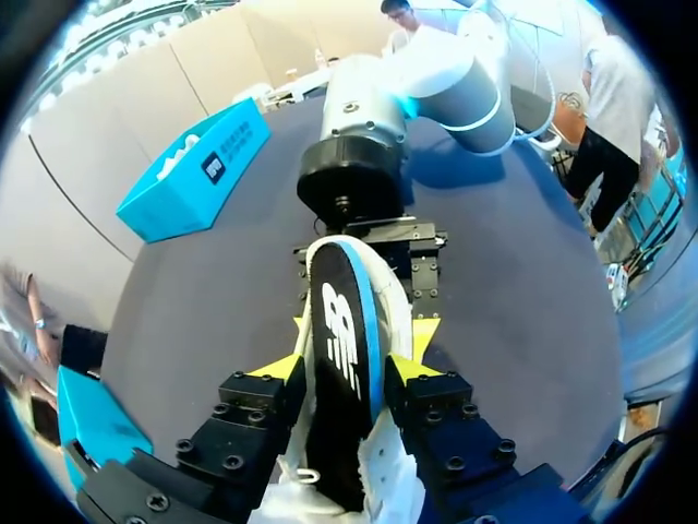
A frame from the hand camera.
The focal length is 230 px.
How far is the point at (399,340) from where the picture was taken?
Its depth is about 0.115 m.

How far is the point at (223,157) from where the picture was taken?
Its depth is about 0.394 m.

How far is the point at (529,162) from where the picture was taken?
Its depth is about 0.289 m.

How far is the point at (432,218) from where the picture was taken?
Its depth is about 0.271 m.

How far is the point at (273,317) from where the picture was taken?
Its depth is about 0.251 m.

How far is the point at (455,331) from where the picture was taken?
Its depth is about 0.196 m.

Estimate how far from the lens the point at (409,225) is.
I'd say 0.171 m.

